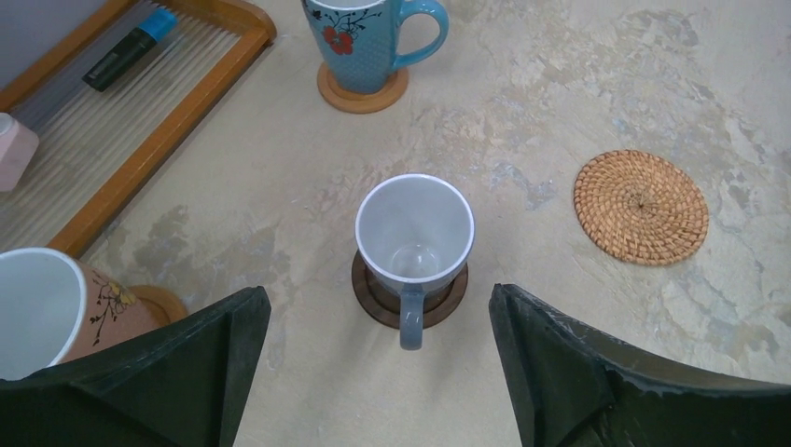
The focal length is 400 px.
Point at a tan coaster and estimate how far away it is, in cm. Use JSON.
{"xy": [641, 209], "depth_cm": 32.7}
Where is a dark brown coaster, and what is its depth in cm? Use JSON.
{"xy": [380, 303], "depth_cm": 30.1}
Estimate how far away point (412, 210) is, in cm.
26.6
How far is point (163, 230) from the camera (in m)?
0.338
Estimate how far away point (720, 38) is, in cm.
40.9
